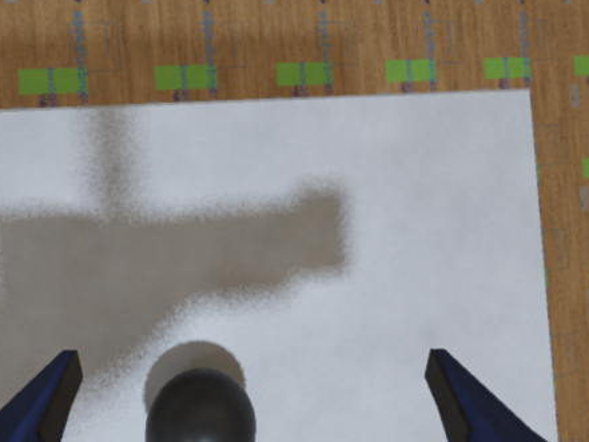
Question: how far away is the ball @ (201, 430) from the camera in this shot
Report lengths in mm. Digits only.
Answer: 215

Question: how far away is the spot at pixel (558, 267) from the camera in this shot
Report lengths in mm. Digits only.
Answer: 1260

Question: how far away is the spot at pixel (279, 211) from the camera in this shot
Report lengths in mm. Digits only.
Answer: 276

